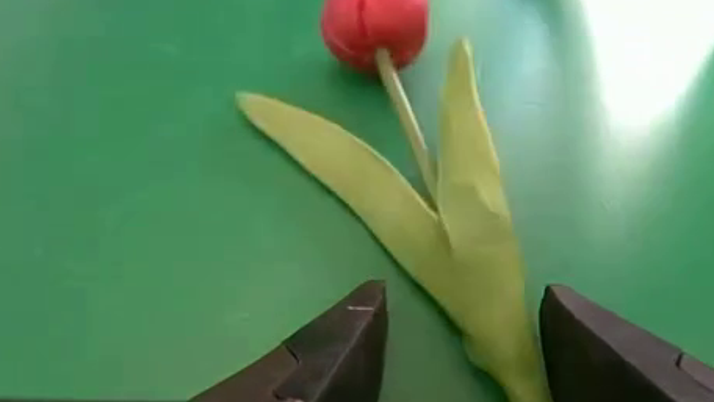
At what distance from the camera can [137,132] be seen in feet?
0.47

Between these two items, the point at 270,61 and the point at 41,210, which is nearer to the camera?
the point at 41,210

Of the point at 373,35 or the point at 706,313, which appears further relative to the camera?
the point at 373,35

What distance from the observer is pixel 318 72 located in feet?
0.55

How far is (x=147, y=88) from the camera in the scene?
0.16 m

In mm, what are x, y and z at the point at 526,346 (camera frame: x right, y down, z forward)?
(35, 30, 99)

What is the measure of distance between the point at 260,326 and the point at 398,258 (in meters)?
0.03

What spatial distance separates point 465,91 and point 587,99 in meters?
0.05

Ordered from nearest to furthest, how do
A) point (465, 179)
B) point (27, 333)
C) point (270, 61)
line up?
point (27, 333), point (465, 179), point (270, 61)

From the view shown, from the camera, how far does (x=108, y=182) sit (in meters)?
0.13

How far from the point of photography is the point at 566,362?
0.08m

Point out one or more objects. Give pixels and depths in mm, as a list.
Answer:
- loose red tulip [375, 7]: 143 mm

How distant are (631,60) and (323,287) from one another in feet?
0.50

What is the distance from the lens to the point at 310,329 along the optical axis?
0.267 feet

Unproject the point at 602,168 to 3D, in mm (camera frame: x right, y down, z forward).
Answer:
(73, -10, 145)

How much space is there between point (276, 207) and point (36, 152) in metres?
0.06

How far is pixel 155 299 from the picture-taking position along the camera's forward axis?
0.11 meters

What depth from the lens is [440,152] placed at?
13.3 centimetres
